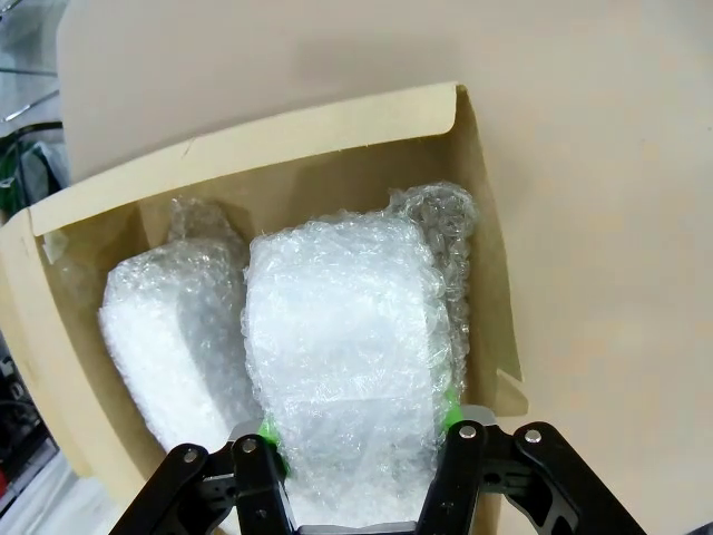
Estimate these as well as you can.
Of pixel 583,400 and pixel 254,17, the camera is farther from pixel 583,400.
Looking at pixel 145,214 and pixel 575,119, the camera sits closer to pixel 575,119.
Pixel 164,217 appears at a camera distance of 8.6 in.
The distance from the camera to pixel 393,71 is 7.2 in.
Seen from the camera, pixel 617,298 lies at a depth of 8.2 in.
Measured point to point, pixel 164,217 and pixel 145,214 are 0.6 in apart.
Pixel 393,71 lies at a distance from pixel 254,17 of about 3.2 in.
